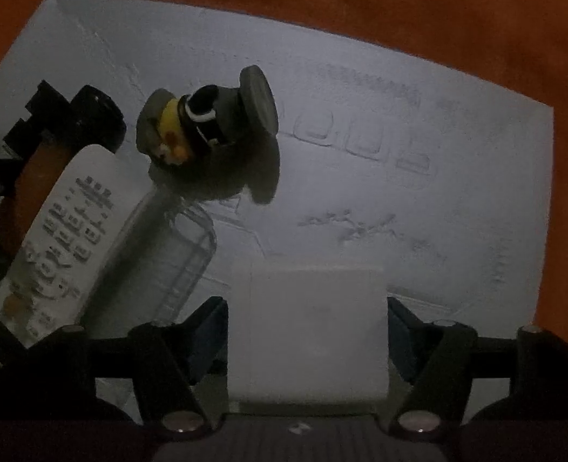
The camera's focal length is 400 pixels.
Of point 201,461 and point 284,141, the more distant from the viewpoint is point 284,141.
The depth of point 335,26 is 26 centimeters.
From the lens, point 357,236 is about 21 centimeters away.
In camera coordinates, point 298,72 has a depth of 23 centimeters.
